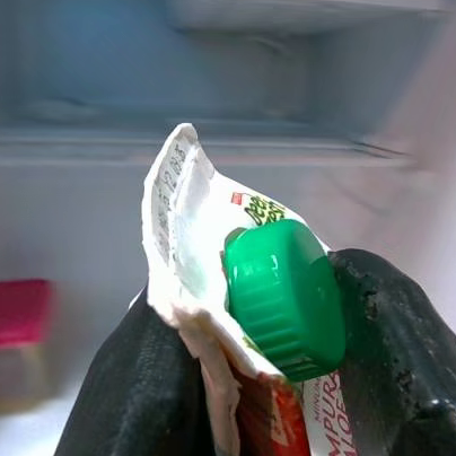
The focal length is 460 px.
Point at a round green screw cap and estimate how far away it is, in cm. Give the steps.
Position in the image: (280, 278)
Edge pixels: (263, 226), (305, 379)
Span in the image = √((305 − 263)² + (379 − 226)²) = 159 px
Real span ≈ 2.6 cm
Distance from the camera = focal length × real span ÷ span in the image = 460 × 2.6 ÷ 159 = 7.5 cm
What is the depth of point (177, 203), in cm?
8.0
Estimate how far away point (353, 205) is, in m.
0.393
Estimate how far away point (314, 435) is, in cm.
8.4
